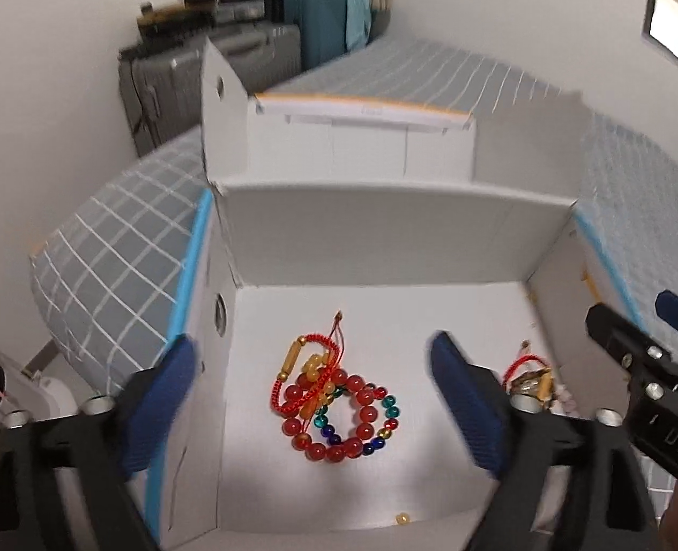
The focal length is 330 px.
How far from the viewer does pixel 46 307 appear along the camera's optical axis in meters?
0.29

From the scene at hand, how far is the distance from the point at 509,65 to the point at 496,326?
1.09 metres

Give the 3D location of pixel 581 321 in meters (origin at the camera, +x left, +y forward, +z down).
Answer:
(-0.233, 0.251, 0.048)

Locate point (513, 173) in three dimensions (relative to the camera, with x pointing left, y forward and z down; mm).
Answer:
(-226, 365, -125)

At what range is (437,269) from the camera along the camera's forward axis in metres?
0.31

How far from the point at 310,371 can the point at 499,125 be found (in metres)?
0.40

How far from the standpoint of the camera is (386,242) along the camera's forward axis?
0.908 feet

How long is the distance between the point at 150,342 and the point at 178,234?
0.13 meters

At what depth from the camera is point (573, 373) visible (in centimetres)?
25.5

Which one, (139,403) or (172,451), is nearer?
(139,403)

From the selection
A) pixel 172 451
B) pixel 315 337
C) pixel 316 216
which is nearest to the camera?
pixel 172 451

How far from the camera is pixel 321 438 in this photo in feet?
0.74

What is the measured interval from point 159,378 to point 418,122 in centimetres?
46.3

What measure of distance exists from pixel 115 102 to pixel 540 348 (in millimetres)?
956

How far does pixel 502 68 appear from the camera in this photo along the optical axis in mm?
867

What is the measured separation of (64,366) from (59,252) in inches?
26.62

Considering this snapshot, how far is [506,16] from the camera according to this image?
76.5 centimetres

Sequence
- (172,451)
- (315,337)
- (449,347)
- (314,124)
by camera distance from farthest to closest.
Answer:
(314,124), (315,337), (172,451), (449,347)

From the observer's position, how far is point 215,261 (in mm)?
229

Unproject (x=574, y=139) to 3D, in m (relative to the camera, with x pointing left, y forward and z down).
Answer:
(-0.243, 0.251, -0.131)

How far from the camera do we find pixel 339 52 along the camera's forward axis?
2.883 ft

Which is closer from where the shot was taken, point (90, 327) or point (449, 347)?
point (449, 347)

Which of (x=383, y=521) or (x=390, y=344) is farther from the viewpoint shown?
(x=390, y=344)
